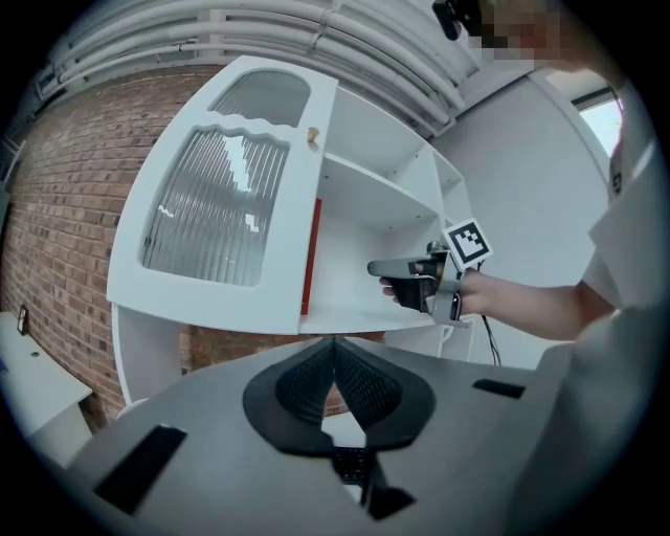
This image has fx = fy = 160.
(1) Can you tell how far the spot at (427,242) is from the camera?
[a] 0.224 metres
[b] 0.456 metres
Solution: [b] 0.456 metres
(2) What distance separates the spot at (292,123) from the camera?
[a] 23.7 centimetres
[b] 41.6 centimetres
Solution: [a] 23.7 centimetres
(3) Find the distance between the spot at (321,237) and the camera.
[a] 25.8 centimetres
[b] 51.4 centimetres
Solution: [b] 51.4 centimetres
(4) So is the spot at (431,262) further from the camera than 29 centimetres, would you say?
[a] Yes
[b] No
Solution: [b] No
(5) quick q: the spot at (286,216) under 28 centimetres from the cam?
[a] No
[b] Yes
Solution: [b] Yes
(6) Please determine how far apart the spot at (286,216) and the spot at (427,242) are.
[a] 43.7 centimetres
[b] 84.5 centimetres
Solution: [a] 43.7 centimetres
